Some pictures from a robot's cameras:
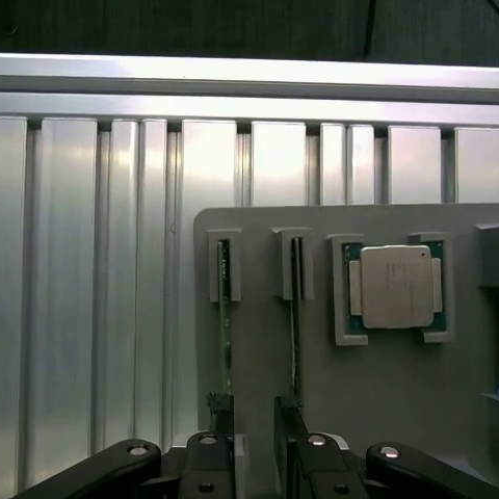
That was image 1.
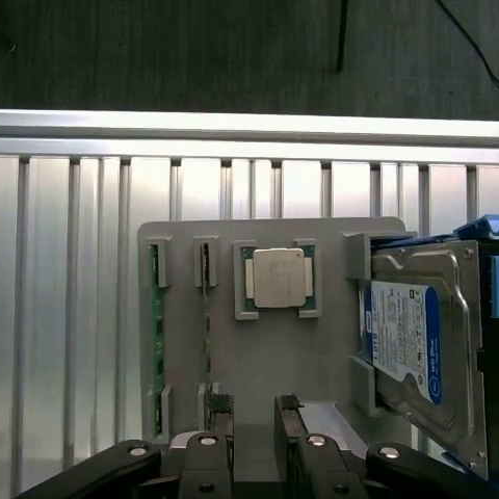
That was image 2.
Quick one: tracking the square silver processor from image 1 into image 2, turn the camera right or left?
left
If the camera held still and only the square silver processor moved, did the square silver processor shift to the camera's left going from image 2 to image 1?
no
